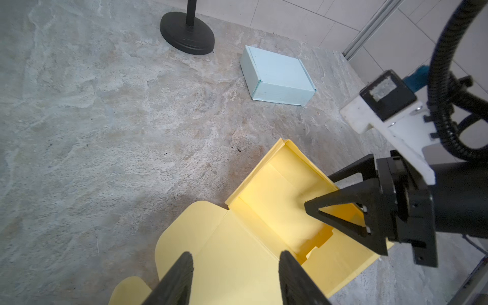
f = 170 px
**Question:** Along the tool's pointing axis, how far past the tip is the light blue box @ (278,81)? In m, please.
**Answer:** 0.323 m.

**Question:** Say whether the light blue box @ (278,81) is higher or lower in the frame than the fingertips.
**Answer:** Higher.

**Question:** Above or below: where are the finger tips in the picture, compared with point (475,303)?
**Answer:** Above.

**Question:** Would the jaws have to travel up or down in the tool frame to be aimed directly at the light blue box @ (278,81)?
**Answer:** Up.

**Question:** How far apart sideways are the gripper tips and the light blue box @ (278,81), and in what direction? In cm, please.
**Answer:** Right: 9.4 cm.

